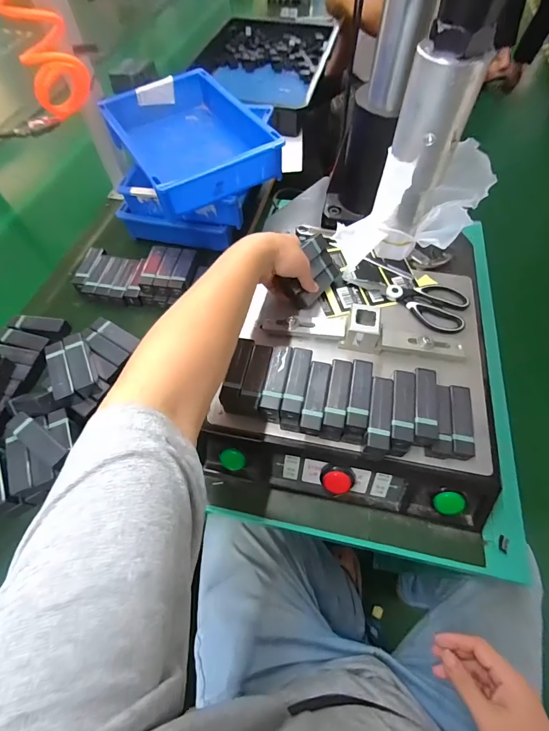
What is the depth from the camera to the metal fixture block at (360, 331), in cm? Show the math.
Edges: (360, 304), (360, 352)
Actual size across the view ≈ 6.8 cm
Size in pixels = 352 - 304 = 48 px
Focal length ≈ 340 px
Depth = focal length × actual size / size in pixels = 340 × 6.8 / 48 = 48.2 cm
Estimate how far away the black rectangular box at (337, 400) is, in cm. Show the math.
Edges: (344, 360), (331, 439)
Actual size across the view ≈ 10.1 cm
Size in pixels = √((344 - 331)² + (439 - 360)²) = 80 px
Depth = focal length × actual size / size in pixels = 340 × 10.1 / 80 = 42.9 cm
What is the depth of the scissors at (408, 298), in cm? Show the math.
Edges: (343, 280), (469, 305)
Actual size across the view ≈ 20.4 cm
Size in pixels = √((469 - 343)² + (305 - 280)²) = 128 px
Depth = focal length × actual size / size in pixels = 340 × 20.4 / 128 = 54.2 cm
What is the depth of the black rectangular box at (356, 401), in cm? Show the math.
Edges: (364, 361), (354, 443)
Actual size across the view ≈ 10.4 cm
Size in pixels = √((364 - 354)² + (443 - 361)²) = 83 px
Depth = focal length × actual size / size in pixels = 340 × 10.4 / 83 = 42.6 cm
